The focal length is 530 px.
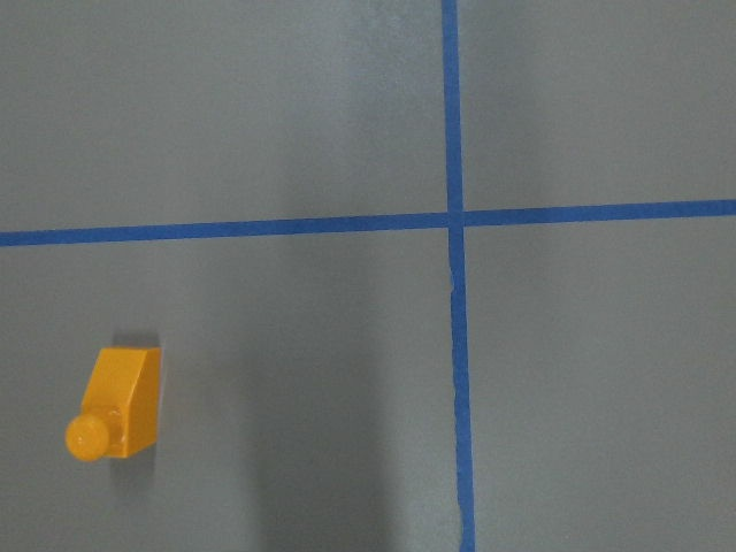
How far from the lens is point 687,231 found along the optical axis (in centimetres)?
32.6

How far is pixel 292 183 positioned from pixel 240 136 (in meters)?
0.05

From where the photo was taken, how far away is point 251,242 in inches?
13.82

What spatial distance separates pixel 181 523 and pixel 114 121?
27.4cm

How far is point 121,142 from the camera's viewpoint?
0.36m

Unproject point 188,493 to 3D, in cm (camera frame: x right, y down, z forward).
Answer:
(-11.9, 14.5, 34.9)

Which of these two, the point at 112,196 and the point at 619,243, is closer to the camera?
the point at 619,243

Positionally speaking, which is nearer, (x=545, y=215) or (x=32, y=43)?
(x=545, y=215)

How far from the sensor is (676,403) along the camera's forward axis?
1.060ft

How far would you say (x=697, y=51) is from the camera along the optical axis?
32.9 cm

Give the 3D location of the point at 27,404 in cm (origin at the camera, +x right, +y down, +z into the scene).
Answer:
(-23.4, 8.9, 36.2)

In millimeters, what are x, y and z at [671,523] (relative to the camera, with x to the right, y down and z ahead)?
(183, 151, 321)

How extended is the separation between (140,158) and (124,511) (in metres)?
0.24

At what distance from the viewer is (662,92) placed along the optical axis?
0.33 meters

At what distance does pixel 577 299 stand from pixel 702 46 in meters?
0.17

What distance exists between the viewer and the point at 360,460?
1.114 ft

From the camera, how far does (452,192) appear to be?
0.34 meters

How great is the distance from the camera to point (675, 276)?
0.33 meters

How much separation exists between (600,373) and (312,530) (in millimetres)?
207

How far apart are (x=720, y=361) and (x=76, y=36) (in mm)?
472

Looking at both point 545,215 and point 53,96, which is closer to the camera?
point 545,215
